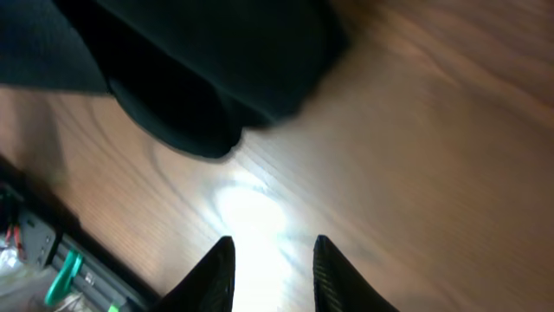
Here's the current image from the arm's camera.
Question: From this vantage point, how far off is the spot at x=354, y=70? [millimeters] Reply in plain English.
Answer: Somewhere near 276 millimeters.

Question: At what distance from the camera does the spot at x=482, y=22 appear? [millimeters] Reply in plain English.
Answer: Depth: 245 millimeters.

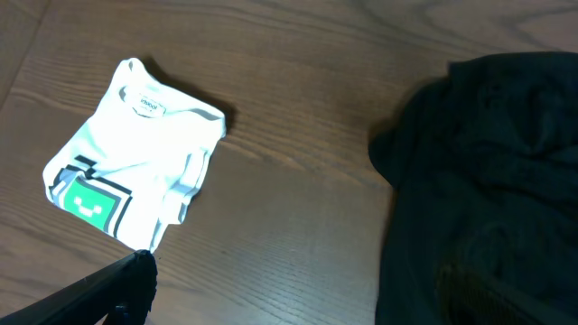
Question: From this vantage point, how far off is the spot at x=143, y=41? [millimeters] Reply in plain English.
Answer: Somewhere near 457 millimeters.

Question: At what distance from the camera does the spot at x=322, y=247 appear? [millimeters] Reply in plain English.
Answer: Depth: 355 millimeters.

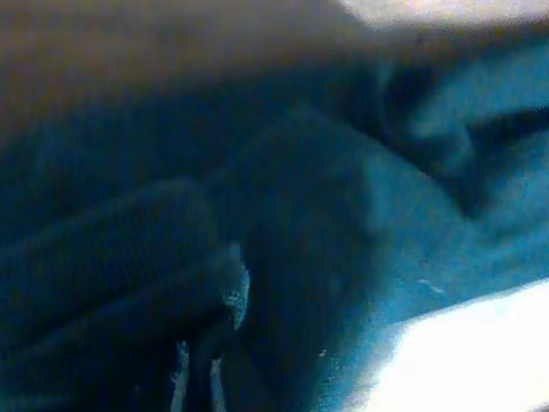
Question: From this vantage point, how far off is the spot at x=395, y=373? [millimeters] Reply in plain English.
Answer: Somewhere near 376 millimeters.

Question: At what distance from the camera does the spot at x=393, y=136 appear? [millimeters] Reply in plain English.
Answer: Depth: 272 millimeters.

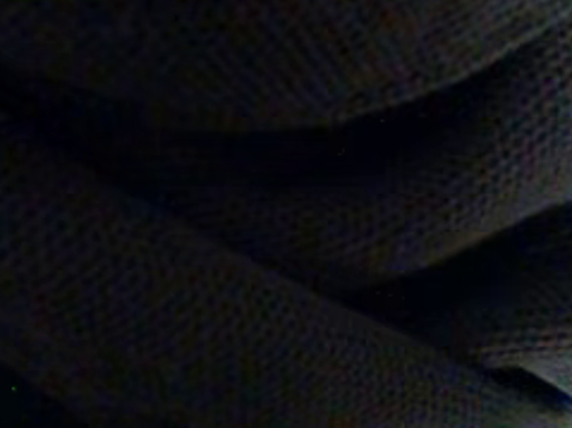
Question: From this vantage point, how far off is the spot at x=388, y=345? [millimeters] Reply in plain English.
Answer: Somewhere near 81 millimeters.

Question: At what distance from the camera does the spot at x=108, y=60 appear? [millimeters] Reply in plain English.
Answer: Depth: 61 millimeters.

